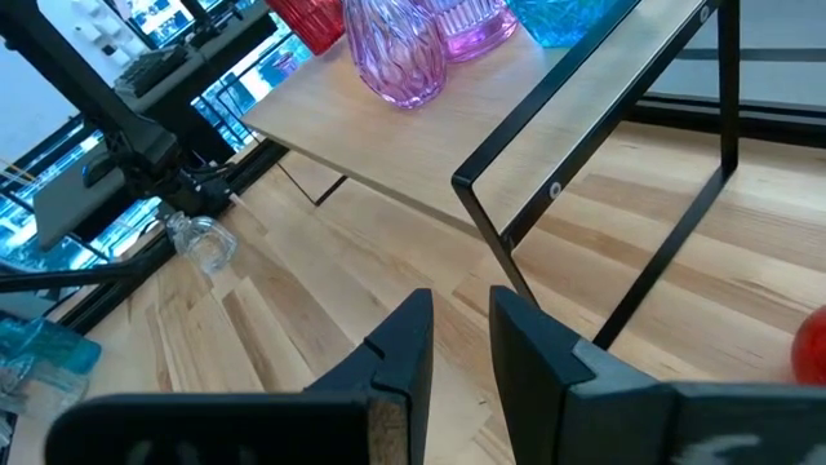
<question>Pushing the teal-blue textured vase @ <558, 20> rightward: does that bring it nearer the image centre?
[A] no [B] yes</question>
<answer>A</answer>
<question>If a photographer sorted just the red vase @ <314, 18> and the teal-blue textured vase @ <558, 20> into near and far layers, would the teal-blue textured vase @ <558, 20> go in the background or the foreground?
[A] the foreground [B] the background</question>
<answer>A</answer>
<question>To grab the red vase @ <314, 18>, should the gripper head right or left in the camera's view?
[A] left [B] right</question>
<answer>A</answer>
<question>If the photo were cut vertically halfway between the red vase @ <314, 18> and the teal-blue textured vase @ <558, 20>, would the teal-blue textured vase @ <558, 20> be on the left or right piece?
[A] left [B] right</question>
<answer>B</answer>
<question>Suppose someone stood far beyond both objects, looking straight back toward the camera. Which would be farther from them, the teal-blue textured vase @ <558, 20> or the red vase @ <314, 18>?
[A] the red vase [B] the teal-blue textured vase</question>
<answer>B</answer>
